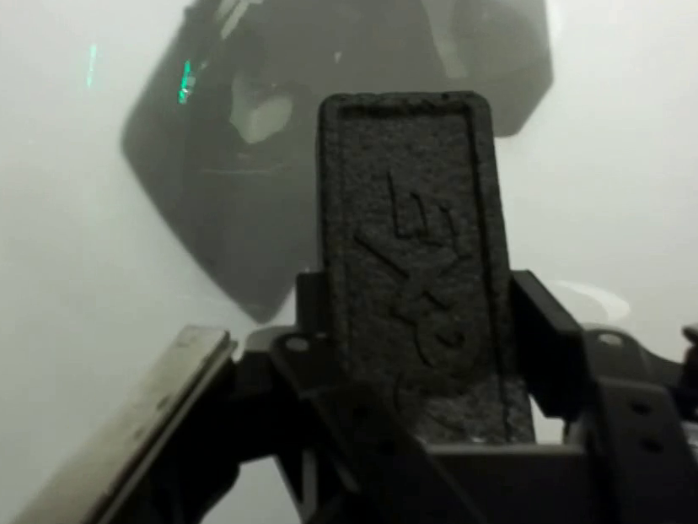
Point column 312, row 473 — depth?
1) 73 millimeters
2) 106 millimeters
2
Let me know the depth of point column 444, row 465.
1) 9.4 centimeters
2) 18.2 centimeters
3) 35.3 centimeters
1
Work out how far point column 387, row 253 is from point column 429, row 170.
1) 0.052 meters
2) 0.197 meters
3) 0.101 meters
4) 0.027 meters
4
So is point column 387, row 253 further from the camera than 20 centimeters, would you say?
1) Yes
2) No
2
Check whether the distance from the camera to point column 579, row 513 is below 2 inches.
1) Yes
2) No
2
